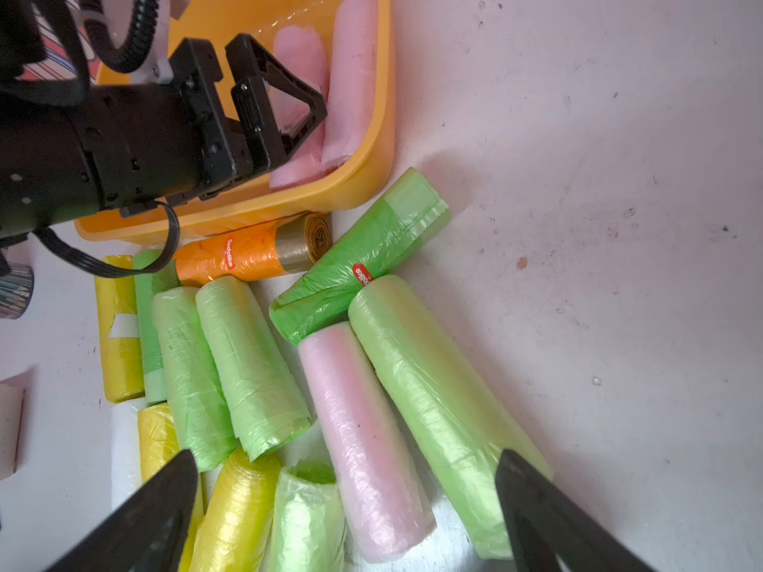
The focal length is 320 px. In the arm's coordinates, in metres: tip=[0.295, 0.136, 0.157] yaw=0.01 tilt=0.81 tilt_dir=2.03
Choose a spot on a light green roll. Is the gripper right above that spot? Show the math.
Light green roll: pixel (438, 391)
Spot straight below the gripper: (422, 421)
Offset right in the image ≈ 0.010 m
Offset up in the image ≈ 0.017 m
Image right, in the arm's axes = (cos(yaw), sin(yaw)) = (cos(0.01), sin(0.01)) = (1.000, 0.010)
Image up, in the arm's axes = (-sin(yaw), cos(yaw)) = (-0.010, 1.000)
Move = offset right * image right + offset up * image up = 0.010 * (1.000, 0.010) + 0.017 * (-0.010, 1.000) = (0.010, 0.017) m
Target = tip + move = (0.295, 0.136) + (0.010, 0.017) = (0.305, 0.153) m
Distance to move = sqrt(0.010^2 + 0.017^2) = 0.01972 m
Lined up (within 0.02 m)? 0.01972 < 0.02, so yes
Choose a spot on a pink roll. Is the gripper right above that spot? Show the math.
Pink roll: pixel (358, 420)
Spot straight below the gripper: (422, 421)
Offset right in the image ≈ -0.040 m
Offset up in the image ≈ -0.002 m
Image right, in the arm's axes = (cos(yaw), sin(yaw)) = (cos(0.01), sin(0.01)) = (1.000, 0.010)
Image up, in the arm's axes = (-sin(yaw), cos(yaw)) = (-0.010, 1.000)
Move = offset right * image right + offset up * image up = -0.040 * (1.000, 0.010) + (-0.002) * (-0.010, 1.000) = (-0.040, -0.002) m
Target = tip + move = (0.295, 0.136) + (-0.040, -0.002) = (0.255, 0.134) m
Distance to move = sqrt((-0.040)^2 + (-0.002)^2) = 0.040 m
Lined up (within 0.02 m)? 0.040 >= 0.02, so no
